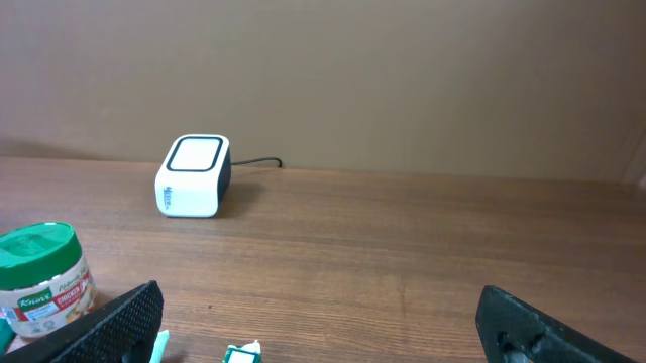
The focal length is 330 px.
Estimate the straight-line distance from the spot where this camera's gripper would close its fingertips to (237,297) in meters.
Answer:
0.270

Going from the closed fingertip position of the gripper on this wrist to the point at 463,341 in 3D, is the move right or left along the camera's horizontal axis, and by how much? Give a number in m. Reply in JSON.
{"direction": "right", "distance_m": 0.130}

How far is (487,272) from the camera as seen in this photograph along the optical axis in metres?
0.377

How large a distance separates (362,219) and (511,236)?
0.202 metres

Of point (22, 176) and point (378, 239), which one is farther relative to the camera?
point (22, 176)

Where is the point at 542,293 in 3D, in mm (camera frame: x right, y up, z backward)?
(238, -122, -347)

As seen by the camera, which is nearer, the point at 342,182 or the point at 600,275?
the point at 600,275

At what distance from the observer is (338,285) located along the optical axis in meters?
0.354

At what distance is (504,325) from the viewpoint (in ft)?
0.267

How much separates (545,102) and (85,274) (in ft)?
2.249

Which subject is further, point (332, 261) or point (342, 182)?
point (342, 182)

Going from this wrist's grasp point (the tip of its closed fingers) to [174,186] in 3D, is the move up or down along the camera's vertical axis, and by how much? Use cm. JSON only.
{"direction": "up", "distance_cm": 2.7}

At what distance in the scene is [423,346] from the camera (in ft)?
0.945

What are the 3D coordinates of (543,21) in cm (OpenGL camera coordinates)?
(34.4, 24.4, -49.9)

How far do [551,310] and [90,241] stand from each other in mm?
540

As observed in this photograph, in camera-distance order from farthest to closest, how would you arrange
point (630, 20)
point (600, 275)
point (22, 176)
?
point (22, 176) > point (630, 20) > point (600, 275)

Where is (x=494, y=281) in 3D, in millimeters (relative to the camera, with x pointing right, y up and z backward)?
(194, -114, -363)

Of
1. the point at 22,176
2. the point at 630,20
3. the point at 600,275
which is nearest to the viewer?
the point at 600,275

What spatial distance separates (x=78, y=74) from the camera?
1.952 ft

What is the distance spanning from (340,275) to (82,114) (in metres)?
0.601

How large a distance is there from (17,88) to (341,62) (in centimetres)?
61.5

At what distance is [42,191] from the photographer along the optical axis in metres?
0.541

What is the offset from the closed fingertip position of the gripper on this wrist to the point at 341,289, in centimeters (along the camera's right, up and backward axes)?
(2.3, -8.2, -25.4)

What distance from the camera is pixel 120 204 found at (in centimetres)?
50.7

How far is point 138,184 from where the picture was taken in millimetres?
570

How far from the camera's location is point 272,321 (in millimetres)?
310

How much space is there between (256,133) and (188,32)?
20.4 centimetres
